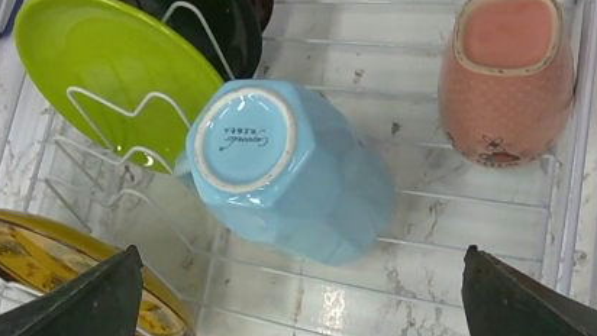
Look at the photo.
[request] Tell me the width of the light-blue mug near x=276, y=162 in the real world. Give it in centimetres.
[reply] Around 7.1 cm across.
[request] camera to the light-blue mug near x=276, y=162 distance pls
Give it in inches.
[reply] Somewhere near 9.1 in.
